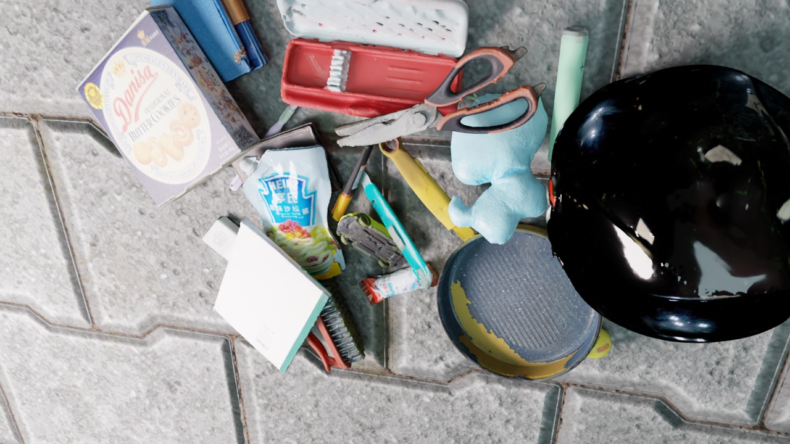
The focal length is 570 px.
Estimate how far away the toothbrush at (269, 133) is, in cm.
70.9
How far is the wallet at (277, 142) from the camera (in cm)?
71.1
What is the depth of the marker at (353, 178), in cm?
70.0
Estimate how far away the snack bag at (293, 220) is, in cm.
71.8
